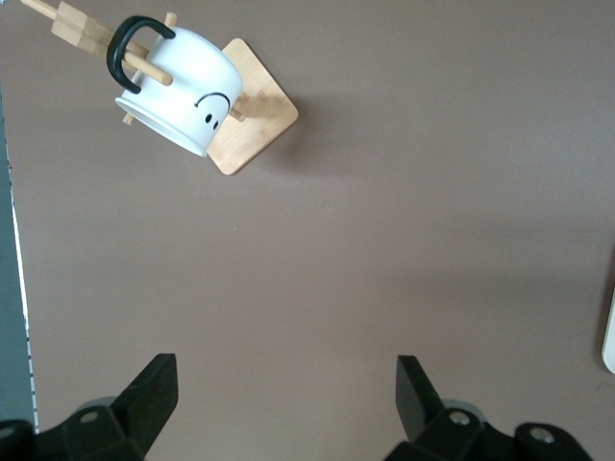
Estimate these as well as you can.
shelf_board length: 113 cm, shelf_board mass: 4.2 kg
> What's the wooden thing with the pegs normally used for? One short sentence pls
It's a rack for hanging mugs on.
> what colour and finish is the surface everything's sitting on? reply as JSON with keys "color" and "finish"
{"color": "greyish brown", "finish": "smooth, plain"}
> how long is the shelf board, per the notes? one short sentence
The shelf board is 113 cm long.
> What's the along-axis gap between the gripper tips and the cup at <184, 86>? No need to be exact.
0.18 meters
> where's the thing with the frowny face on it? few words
hanging on a wooden peg
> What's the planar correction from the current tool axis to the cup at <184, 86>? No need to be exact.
0.10 meters to the left / 0.18 meters up
